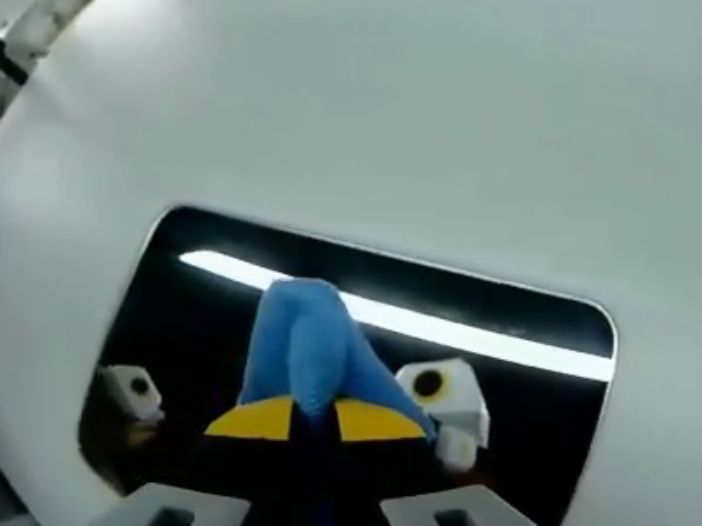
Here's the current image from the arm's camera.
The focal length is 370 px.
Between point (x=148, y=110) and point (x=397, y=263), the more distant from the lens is point (x=148, y=110).
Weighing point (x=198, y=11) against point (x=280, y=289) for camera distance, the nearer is point (x=280, y=289).
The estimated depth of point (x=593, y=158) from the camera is 14.6 cm.
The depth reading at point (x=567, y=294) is 13.2 cm.
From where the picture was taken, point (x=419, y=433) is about 9.1 cm away.
